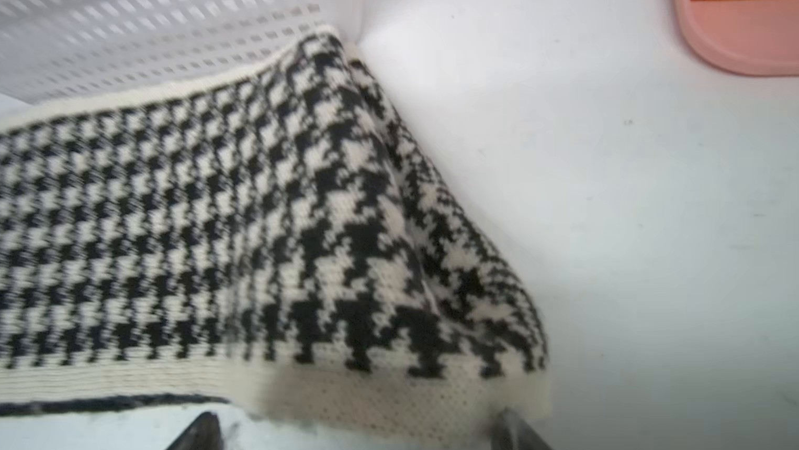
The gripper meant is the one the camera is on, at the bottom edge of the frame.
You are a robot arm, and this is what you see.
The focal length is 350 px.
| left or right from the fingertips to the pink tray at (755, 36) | Right. |
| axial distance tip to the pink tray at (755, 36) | 147 millimeters. |
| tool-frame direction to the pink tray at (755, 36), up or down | Up. |
